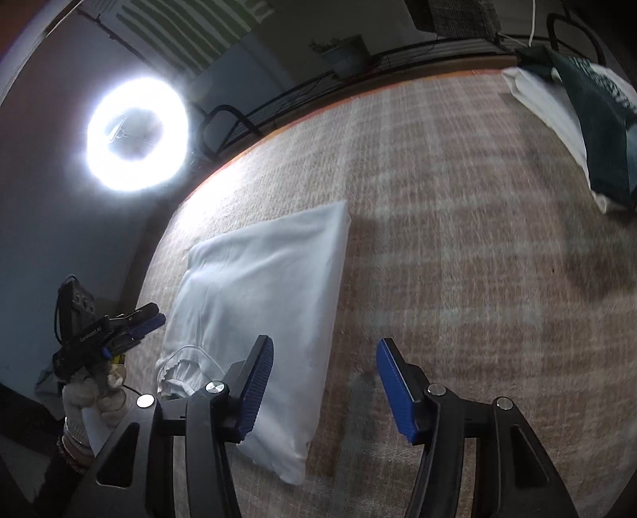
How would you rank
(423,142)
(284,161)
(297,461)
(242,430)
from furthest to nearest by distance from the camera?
(284,161)
(423,142)
(297,461)
(242,430)

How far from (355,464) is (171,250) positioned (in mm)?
495

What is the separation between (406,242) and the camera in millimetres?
159

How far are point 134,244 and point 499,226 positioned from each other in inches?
104.44

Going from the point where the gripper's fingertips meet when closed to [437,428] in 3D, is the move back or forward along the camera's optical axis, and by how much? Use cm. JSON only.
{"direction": "back", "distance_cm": 7.5}

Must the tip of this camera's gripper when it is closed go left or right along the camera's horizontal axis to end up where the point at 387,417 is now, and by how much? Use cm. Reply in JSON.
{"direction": "right", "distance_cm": 3.7}

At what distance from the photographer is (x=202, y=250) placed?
282mm

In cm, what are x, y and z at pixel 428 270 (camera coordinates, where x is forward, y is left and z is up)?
(14.2, -6.7, 0.2)

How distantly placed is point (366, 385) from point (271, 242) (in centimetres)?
13.9

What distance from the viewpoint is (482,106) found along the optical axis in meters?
0.162

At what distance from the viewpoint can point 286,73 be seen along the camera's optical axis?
1.026 meters

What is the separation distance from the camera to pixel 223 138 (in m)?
0.924

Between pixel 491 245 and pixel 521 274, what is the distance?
0.027m

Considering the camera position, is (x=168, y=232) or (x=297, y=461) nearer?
(x=297, y=461)

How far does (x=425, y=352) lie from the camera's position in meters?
0.123

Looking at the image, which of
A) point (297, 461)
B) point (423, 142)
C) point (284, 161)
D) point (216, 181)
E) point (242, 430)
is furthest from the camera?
point (216, 181)

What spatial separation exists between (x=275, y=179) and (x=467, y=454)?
335 mm

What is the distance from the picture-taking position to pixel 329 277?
16.1 centimetres

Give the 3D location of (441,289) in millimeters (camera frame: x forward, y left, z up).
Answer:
(133, -71, -9)

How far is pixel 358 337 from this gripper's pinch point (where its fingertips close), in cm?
3.2

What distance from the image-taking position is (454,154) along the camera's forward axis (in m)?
0.163

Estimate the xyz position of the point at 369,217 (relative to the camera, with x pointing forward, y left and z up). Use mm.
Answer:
(186, -38, 44)

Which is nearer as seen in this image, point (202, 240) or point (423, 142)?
point (423, 142)

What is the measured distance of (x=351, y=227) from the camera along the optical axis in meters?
0.192

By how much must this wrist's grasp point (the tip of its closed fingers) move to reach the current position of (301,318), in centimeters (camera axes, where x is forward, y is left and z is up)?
(2.7, 1.3, 0.8)

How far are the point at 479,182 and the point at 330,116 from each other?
0.254 m

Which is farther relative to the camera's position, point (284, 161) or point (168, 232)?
point (168, 232)
